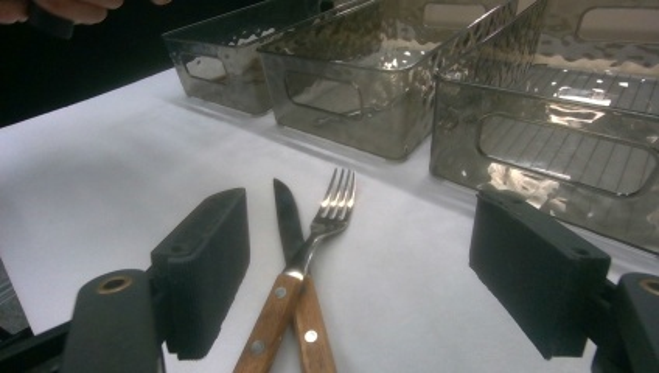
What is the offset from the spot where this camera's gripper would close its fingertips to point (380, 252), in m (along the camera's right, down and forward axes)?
(0.022, 0.034, 0.095)

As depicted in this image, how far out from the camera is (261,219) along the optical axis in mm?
242

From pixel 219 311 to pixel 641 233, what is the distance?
21.6cm

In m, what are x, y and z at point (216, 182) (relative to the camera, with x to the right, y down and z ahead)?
(-0.094, -0.003, 0.284)

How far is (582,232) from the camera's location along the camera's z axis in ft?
0.647

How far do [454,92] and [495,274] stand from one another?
0.477 ft

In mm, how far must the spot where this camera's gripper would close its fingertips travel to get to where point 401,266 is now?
100

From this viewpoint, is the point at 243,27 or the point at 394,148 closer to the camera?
the point at 394,148

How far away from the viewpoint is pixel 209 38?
44.9 cm

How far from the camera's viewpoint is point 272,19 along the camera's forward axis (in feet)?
1.719

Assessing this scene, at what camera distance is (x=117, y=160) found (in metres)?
0.331

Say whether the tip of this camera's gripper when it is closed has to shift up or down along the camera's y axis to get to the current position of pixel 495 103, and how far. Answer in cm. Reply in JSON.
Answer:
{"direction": "up", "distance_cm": 5.4}

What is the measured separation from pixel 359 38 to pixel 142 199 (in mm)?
333

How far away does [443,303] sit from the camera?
0.176 metres

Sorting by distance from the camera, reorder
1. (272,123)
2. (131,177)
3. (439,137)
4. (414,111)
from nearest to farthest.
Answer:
(439,137), (414,111), (131,177), (272,123)

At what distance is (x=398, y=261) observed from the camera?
0.200 metres

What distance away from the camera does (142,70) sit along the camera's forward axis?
23.57 inches

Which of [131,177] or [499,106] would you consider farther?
[131,177]

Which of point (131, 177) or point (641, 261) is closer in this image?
point (641, 261)

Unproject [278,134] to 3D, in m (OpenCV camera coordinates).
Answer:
(-0.050, -0.052, 0.336)

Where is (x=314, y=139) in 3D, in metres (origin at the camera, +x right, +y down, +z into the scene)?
(-0.013, -0.045, 0.320)

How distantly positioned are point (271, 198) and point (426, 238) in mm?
119

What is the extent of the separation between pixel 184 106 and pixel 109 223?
20.6 centimetres

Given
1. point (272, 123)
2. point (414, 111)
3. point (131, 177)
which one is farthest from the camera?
point (272, 123)

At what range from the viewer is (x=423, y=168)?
266 mm

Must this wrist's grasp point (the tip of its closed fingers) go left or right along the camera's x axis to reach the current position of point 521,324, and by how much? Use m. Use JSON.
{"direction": "right", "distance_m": 0.037}

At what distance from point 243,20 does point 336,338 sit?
1.519ft
